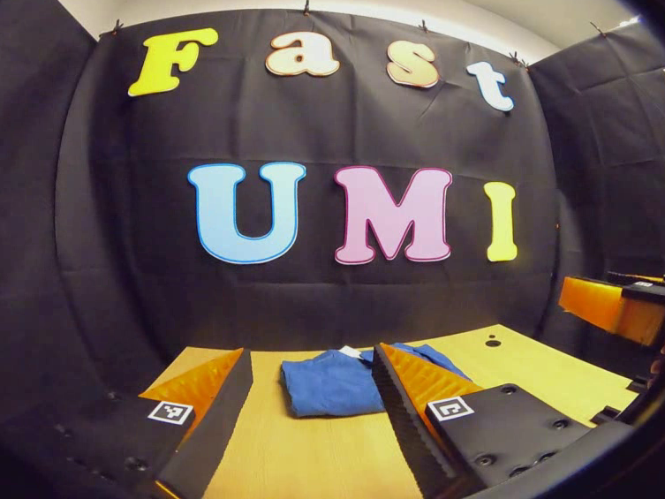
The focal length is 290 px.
the spot at (228, 263) depth (from camera): 746 mm.
the spot at (382, 214) depth value: 782 mm.
depth of the spot at (162, 276): 723 mm.
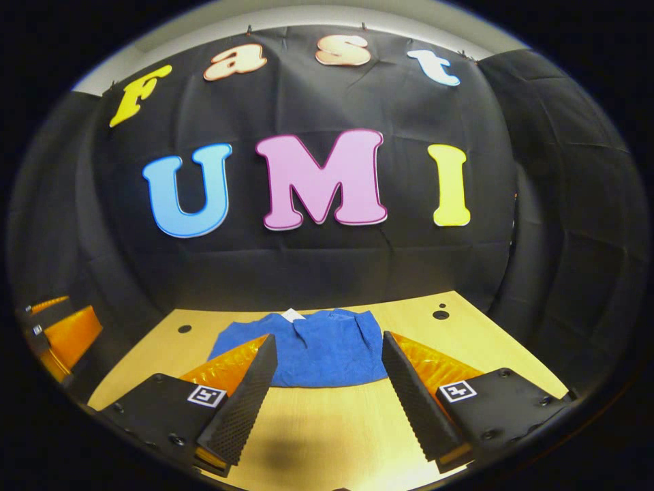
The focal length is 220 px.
the spot at (456, 266) depth (from camera): 722 mm.
the spot at (362, 395) depth value: 338 mm.
depth of the spot at (298, 340): 571 mm.
